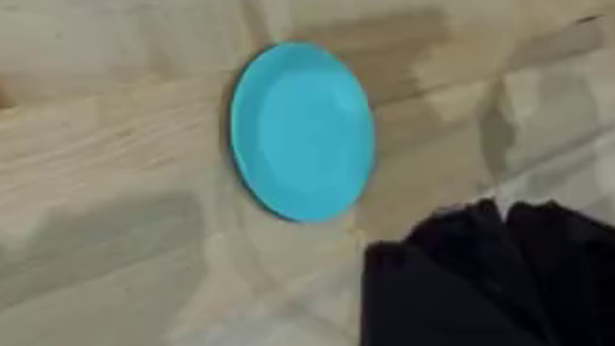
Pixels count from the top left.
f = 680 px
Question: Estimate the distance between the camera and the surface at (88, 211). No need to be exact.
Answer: The surface at (88, 211) sits about 14 in away.

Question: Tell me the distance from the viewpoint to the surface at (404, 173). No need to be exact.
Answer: About 20 in from the camera.

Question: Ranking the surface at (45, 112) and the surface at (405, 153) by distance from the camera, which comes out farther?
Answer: I think the surface at (405, 153).

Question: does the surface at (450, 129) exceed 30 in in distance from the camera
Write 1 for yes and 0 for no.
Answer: 0

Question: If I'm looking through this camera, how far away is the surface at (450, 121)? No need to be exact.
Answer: It's roughly 21 in from the lens.

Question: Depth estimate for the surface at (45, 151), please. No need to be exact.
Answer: Maybe 13 in.

